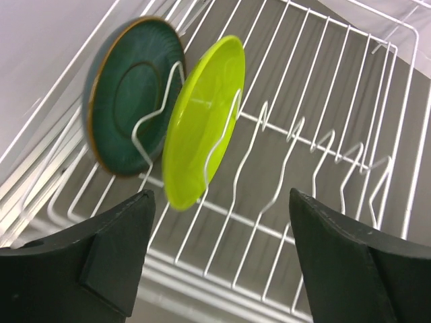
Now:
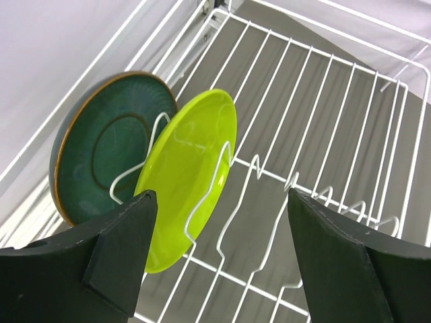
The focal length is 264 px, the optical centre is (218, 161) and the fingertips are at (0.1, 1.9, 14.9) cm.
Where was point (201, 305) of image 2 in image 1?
[213, 246]
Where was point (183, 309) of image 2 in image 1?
[197, 250]
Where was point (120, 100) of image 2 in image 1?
[137, 46]
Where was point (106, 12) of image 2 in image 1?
out of view
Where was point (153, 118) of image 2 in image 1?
[166, 67]
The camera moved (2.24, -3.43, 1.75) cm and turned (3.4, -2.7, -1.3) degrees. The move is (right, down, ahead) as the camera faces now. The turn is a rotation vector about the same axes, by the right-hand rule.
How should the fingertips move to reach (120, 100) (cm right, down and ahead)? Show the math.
Same point in image 1: (137, 46)
Lens distortion: small
With the camera's turn undone = (137, 46) rotated by (-3.4, 2.7, 1.3) degrees = (155, 64)
Disparity in y = 64 - 100 = -36 px
Pixels from centre = 64 - 161 = -97 px
Depth = (focal length * move down - pixels from centre * move ahead) / disparity = (264 * (-3.43) - (-97) * 1.75) / (-36) = (-905.52 - (-169.75)) / (-36) = -735.77 / (-36) = 20.4 cm
Right of the camera ~ -7.7 cm
Down from the camera ~ -4.8 cm
From the fingertips = (right, down, depth) - fingertips = (-7.7, -4.8, 20.4) - (0.1, 1.9, 14.9) = (-7.8, -6.7, 5.5) cm
Between the fingers? no
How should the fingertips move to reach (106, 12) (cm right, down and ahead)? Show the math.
Same point in image 1: out of view, so can't triangulate
Estimated depth ~ 24.2 cm
Right of the camera ~ -10.4 cm
Down from the camera ~ -13.9 cm
From the fingertips = (right, down, depth) - fingertips = (-10.4, -13.9, 24.2) - (0.1, 1.9, 14.9) = (-10.5, -15.8, 9.3) cm
Between the fingers? no
